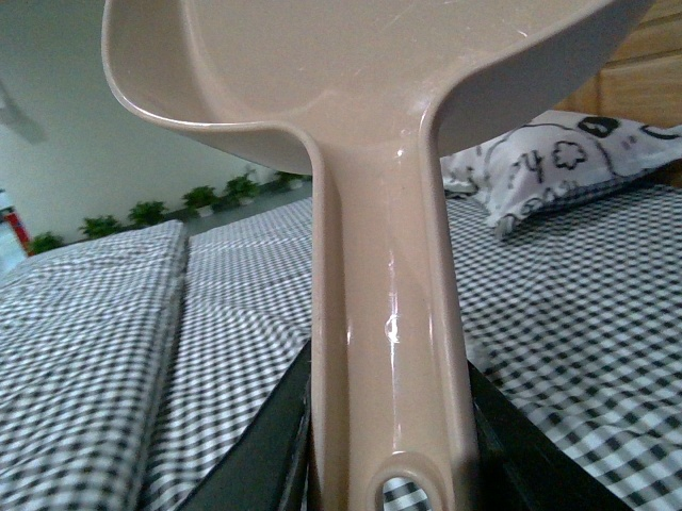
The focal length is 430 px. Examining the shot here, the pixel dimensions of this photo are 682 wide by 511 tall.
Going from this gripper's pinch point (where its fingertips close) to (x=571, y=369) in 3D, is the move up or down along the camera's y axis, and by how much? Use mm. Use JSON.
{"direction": "down", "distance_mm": 106}

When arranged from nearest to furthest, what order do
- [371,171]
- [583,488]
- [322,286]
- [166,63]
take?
[583,488], [322,286], [371,171], [166,63]

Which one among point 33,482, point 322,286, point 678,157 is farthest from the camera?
point 678,157

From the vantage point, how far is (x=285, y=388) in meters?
0.079

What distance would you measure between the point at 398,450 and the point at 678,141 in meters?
1.025

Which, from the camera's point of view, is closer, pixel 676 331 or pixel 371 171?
pixel 371 171

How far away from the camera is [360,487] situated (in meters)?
0.076

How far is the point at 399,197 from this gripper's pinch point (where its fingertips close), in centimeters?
3.8

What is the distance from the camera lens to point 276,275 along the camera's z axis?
928 mm

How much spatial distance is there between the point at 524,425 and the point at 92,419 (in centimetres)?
57.1

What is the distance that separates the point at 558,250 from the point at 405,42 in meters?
0.690

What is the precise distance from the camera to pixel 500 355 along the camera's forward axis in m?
0.549

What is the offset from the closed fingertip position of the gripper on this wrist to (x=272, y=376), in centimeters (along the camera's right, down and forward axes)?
(-10.6, 14.3, 50.5)

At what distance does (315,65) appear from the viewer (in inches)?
7.20

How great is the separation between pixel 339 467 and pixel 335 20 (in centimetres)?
17.9

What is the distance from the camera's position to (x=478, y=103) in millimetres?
108

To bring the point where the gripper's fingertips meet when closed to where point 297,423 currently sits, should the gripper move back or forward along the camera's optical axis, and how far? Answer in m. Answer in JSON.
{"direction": "back", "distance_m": 0.031}

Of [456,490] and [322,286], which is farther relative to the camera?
[322,286]

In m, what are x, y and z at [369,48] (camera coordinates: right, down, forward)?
(0.012, -0.088, 0.174)

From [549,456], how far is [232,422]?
20.37 inches

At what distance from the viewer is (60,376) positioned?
24.57 inches

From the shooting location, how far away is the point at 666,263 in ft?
2.074

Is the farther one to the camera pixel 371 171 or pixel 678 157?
pixel 678 157

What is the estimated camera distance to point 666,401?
0.417m

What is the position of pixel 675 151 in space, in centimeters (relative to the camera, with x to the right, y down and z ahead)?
(65.2, -21.4, 82.0)

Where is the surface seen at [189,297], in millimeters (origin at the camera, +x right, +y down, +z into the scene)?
(-332, 79, 932)

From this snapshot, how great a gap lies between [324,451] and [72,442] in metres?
0.530
